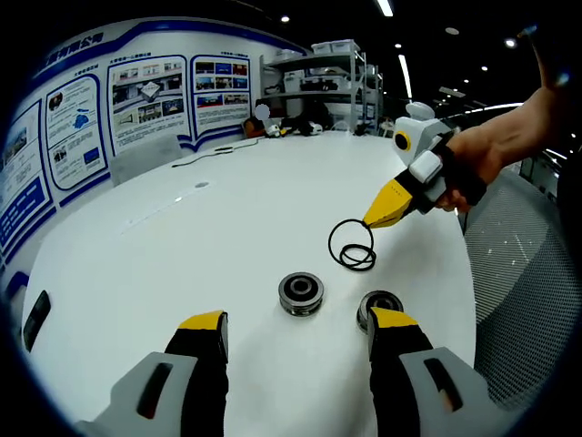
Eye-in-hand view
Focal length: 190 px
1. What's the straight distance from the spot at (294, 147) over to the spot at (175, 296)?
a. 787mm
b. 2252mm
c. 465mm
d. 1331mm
a
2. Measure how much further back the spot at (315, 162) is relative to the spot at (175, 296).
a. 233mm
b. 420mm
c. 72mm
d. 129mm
b
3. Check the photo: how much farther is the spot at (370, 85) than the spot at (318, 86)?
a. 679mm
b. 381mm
a
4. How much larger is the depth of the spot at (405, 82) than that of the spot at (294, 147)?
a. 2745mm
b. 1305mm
a
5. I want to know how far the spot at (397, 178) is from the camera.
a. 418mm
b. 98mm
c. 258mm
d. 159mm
d
